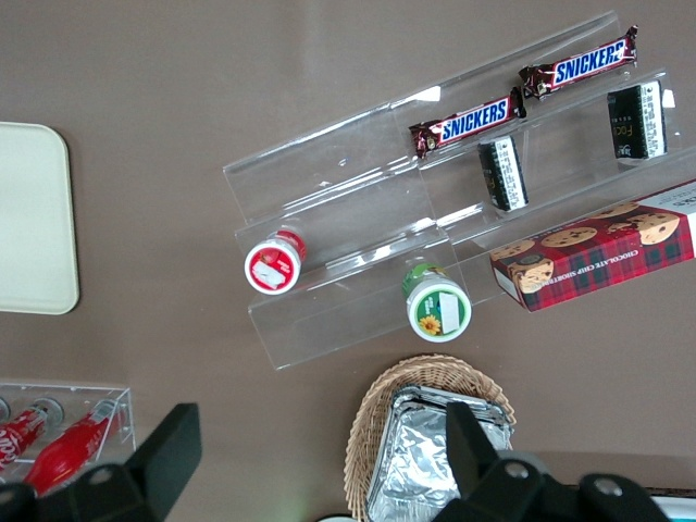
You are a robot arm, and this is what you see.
So how far away from us is pixel (81,258) in this picture, in cm? Answer in JSON. Answer: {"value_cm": 58}
Let me know the depth of pixel (353,297). Measure in cm. Answer in JSON. Answer: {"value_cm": 48}
what is distance of pixel (181,169) to the camera
Measure in cm. Answer in JSON. Answer: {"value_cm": 56}
